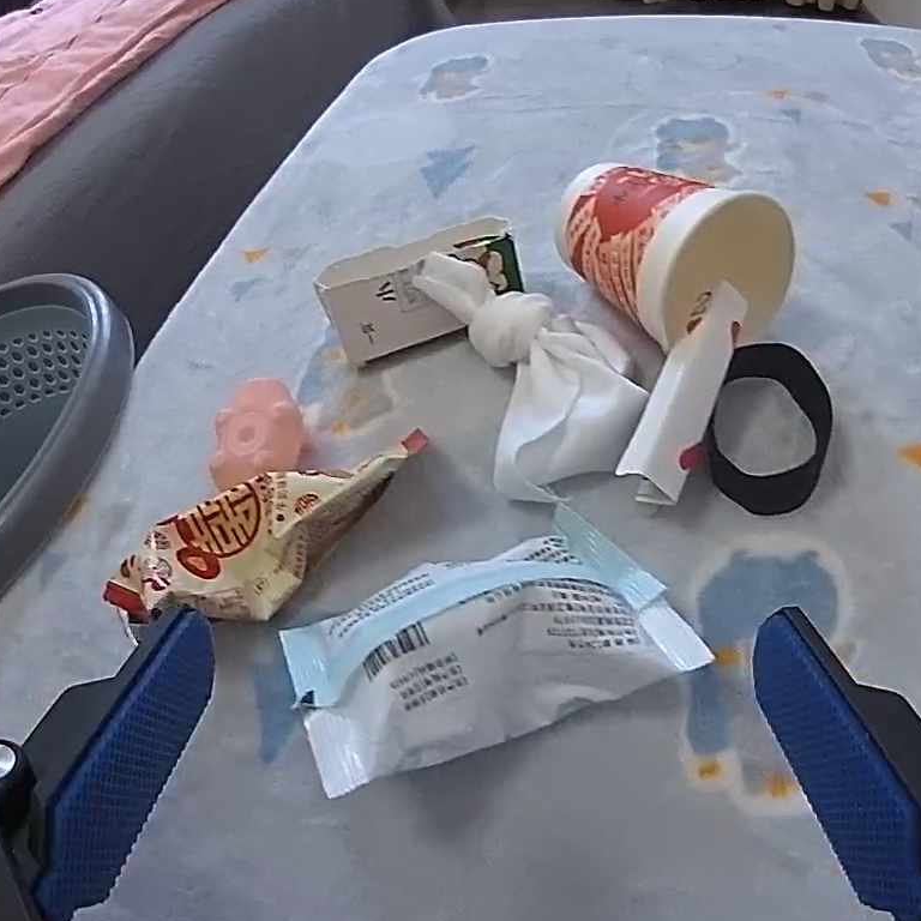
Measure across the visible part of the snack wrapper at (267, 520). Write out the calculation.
Physical size ≈ 3.9 cm
Opposite edges: (248, 481), (298, 585)
Size in the image = √((298 - 248)² + (585 - 481)²) = 115 px
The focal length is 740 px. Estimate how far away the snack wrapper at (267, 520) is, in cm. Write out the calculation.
Depth = focal length · physical size / size in the image = 740 · 3.9 / 115 = 25.1 cm
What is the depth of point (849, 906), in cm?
14.4
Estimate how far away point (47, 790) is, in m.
0.065
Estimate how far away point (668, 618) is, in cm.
19.5
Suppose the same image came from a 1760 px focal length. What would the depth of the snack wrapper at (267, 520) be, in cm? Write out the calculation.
Depth = focal length · physical size / size in the image = 1760 · 3.9 / 115 = 59.7 cm
